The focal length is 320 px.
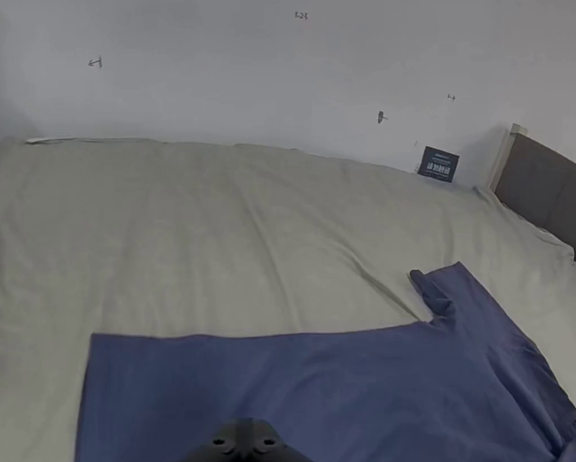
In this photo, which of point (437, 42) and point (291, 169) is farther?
point (437, 42)

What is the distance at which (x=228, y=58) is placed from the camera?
94.0cm

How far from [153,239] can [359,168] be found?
2.467 ft

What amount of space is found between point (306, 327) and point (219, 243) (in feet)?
0.632

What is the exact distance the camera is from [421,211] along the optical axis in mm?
814

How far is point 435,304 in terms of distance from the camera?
0.448 m

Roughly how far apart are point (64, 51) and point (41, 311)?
98.3 cm

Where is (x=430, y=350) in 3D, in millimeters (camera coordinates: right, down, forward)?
(194, 150, 384)

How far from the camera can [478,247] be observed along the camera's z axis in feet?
2.295

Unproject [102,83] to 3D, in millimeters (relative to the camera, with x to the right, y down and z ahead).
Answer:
(-589, -518, 891)

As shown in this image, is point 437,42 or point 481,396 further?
point 437,42

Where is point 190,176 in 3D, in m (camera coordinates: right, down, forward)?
(-0.216, -0.128, 0.702)

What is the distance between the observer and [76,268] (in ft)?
1.201

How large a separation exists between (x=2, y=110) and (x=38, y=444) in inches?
49.00

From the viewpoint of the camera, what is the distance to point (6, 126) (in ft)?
2.819

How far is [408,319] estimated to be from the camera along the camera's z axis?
1.393ft

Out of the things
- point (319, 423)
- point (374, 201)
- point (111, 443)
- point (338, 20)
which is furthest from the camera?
point (338, 20)

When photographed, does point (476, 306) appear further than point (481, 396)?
Yes

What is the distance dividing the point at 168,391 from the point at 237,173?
579 mm

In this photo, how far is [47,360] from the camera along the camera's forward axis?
244 millimetres

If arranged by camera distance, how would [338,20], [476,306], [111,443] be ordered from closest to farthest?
[111,443]
[476,306]
[338,20]

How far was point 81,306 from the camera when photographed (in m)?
0.315

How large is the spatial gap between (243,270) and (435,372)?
0.945 ft
